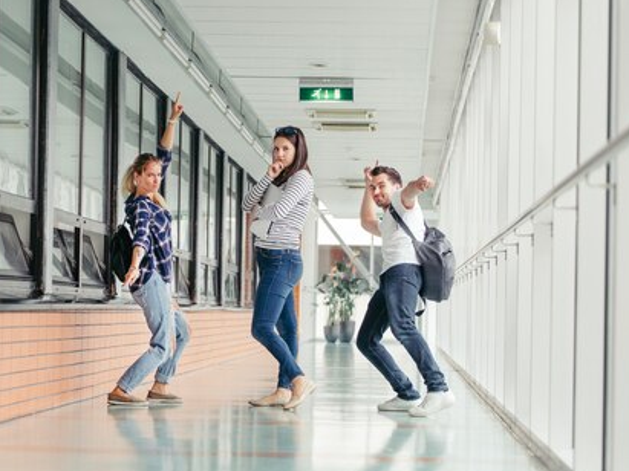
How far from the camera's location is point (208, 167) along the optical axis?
14784mm

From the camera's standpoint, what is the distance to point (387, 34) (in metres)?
9.69

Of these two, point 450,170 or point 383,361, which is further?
point 450,170

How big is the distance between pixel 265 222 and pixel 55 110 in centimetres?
171

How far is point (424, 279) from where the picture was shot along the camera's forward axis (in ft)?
22.8

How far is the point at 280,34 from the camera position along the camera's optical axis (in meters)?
9.78

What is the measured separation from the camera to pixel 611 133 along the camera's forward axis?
398 cm

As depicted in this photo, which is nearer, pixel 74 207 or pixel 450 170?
pixel 74 207

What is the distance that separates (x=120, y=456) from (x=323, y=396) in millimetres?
3609

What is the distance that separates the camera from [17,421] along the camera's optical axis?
624 cm

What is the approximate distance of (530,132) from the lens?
6.29 metres

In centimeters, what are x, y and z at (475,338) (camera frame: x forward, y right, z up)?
(1096, 135, -87)

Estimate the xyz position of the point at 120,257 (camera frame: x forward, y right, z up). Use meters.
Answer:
(7.00, -1.06, -0.12)

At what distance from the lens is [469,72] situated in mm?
11506

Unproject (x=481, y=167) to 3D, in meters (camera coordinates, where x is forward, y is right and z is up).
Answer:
(10.98, 1.41, 0.58)

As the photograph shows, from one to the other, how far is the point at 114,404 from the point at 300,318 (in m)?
18.3

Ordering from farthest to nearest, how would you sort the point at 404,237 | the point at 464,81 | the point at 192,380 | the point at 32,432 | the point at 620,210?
the point at 464,81 → the point at 192,380 → the point at 404,237 → the point at 32,432 → the point at 620,210

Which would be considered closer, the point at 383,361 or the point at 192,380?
the point at 383,361

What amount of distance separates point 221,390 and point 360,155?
895 centimetres

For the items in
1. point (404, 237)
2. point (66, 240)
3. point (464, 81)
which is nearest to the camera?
point (404, 237)

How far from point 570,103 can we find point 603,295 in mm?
989

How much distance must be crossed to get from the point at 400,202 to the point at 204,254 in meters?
7.59

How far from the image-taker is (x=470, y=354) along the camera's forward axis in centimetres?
1177
